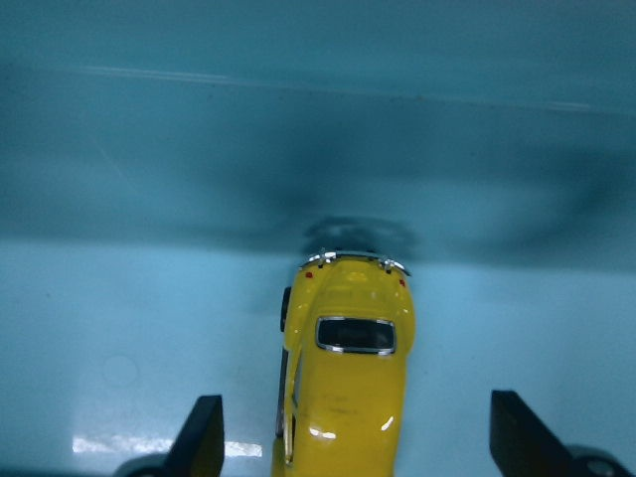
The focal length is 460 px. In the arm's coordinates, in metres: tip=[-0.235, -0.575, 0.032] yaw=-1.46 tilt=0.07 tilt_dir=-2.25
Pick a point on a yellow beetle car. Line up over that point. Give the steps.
Yellow beetle car: pixel (343, 388)
Spot straight below the gripper: (355, 407)
Error right in the picture ≈ -0.005 m
Error up in the picture ≈ 0.017 m
Picture right, in the arm's axes = (cos(yaw), sin(yaw)) = (cos(-1.46), sin(-1.46)) = (0.111, -0.994)
Picture up, in the arm's axes = (-sin(yaw), cos(yaw)) = (0.994, 0.111)
Move = error right × picture right + error up × picture up = -0.005 × (0.111, -0.994) + 0.017 × (0.994, 0.111) = (0.016, 0.007) m
Goal = tip + move = (-0.235, -0.575) + (0.016, 0.007) = (-0.219, -0.568) m
Distance to move = √(0.016² + 0.007²) = 0.017 m
Lined up before the move (within 0.02 m)? 0.017 < 0.02, so yes
